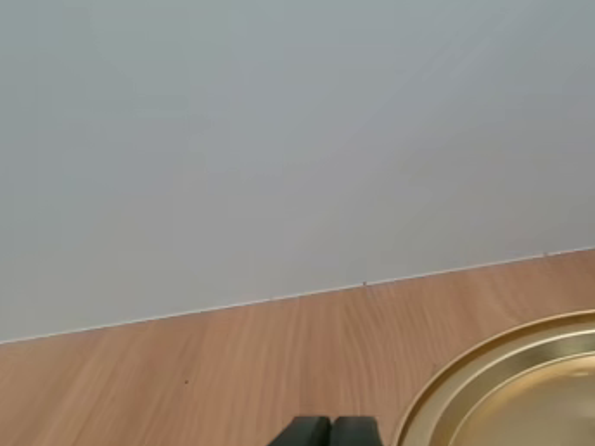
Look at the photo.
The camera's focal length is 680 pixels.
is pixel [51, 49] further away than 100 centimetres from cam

nope

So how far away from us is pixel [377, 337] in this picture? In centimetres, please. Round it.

It's 43 centimetres away.

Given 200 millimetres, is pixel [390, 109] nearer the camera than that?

nope

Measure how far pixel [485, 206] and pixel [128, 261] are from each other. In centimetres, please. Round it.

That's roughly 26 centimetres.

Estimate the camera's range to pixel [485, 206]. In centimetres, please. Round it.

Roughly 47 centimetres from the viewpoint.

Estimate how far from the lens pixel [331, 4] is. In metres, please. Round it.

0.42 metres from the camera.

